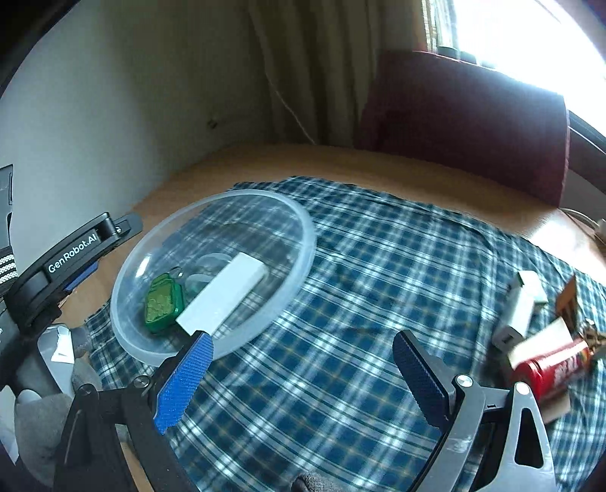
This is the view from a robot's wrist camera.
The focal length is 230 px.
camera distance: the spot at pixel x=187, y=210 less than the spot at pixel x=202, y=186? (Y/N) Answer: Y
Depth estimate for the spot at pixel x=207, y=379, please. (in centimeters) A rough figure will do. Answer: 15 cm
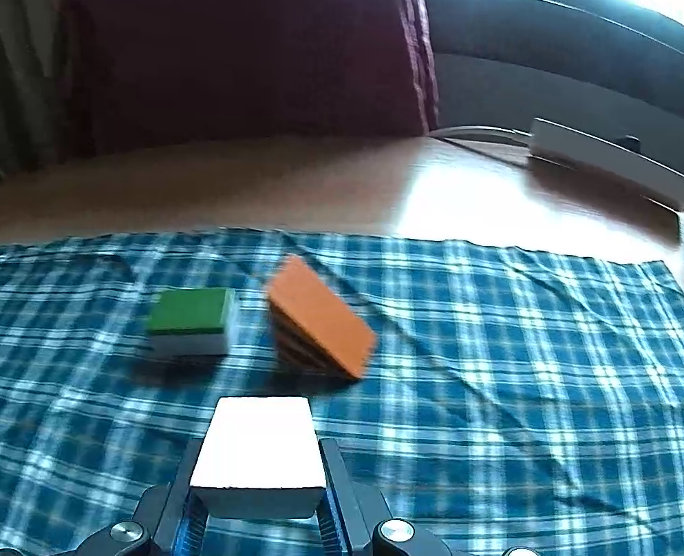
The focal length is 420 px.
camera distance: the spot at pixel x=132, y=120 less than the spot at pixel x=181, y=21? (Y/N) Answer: N
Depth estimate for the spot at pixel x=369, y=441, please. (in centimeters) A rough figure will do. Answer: 16 cm
